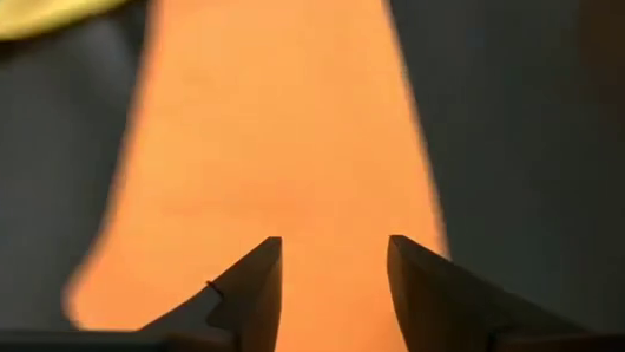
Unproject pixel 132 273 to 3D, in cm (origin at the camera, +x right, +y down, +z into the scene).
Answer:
(-8.6, 4.7, 17.9)

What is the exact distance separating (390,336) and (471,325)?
0.287 ft

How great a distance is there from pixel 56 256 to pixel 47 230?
0.75 inches

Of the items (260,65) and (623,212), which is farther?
(260,65)

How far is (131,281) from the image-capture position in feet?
0.579

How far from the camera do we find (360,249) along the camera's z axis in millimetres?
165

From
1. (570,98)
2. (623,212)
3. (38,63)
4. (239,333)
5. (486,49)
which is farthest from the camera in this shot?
(38,63)

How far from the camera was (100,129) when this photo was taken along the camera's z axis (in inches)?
9.32

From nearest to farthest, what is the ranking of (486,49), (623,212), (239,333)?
1. (239,333)
2. (623,212)
3. (486,49)

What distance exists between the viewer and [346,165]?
0.622 ft

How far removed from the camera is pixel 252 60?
0.796 ft

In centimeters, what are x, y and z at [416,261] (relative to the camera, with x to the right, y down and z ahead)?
(2.4, 2.0, 8.8)

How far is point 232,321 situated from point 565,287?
5.51 inches

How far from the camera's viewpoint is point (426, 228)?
6.56 inches

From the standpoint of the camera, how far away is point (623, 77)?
0.630ft

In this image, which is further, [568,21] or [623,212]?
[568,21]

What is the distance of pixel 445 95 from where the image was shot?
0.205 metres

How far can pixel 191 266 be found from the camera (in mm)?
175

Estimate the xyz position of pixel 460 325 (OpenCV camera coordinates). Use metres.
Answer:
(0.026, 0.027, 0.068)

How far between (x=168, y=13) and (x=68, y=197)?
15.9 cm

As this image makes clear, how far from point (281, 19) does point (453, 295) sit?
233 millimetres

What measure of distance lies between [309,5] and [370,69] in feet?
0.251

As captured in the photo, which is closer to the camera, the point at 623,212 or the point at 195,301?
the point at 195,301
